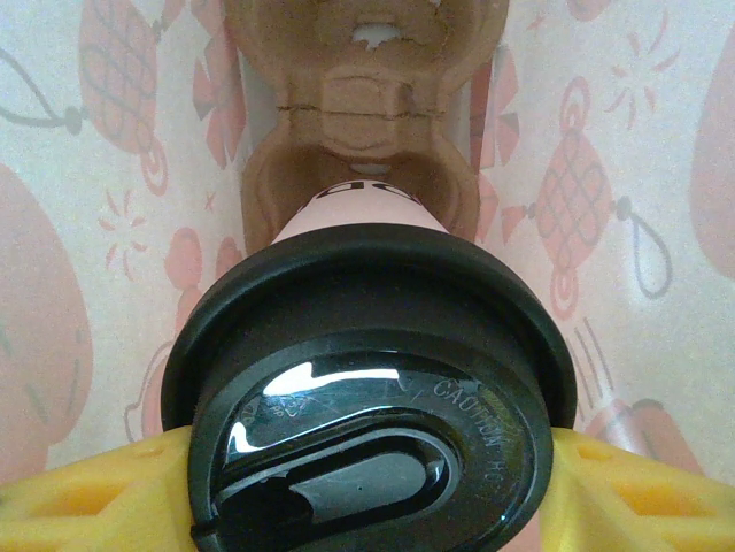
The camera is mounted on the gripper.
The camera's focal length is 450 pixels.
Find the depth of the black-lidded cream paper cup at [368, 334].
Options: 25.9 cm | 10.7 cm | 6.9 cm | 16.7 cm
6.9 cm
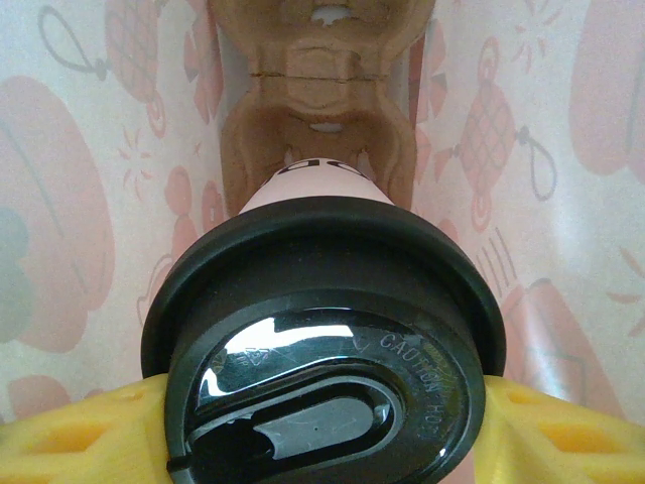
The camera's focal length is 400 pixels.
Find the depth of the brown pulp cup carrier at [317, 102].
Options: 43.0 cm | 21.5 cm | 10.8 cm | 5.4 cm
21.5 cm
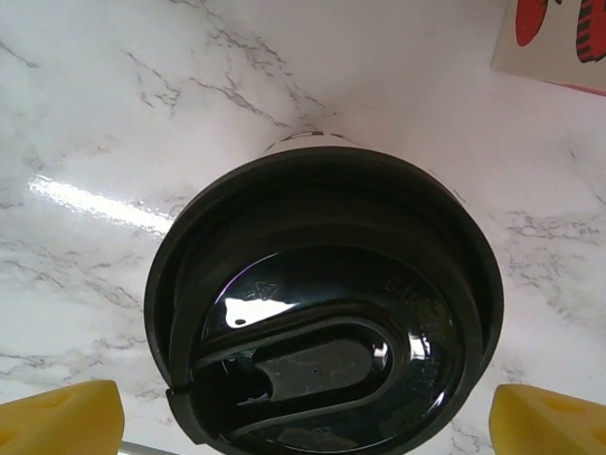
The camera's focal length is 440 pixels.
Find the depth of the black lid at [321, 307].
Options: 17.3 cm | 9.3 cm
9.3 cm
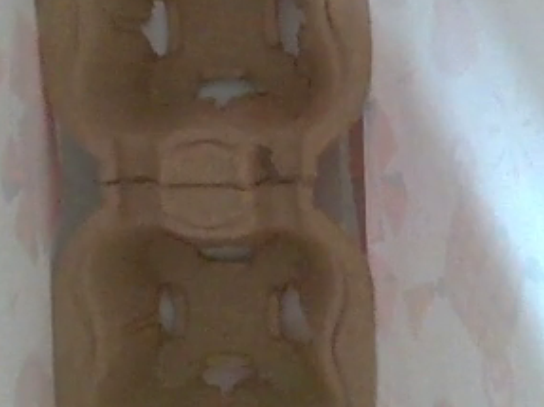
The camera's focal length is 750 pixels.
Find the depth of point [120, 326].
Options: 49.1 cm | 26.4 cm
26.4 cm
